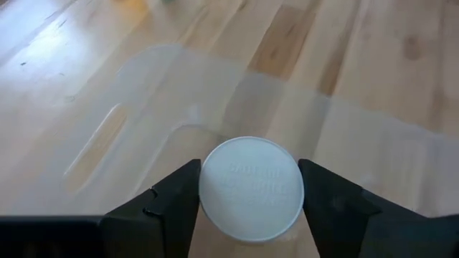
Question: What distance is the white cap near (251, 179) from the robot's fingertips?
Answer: 1.5 cm

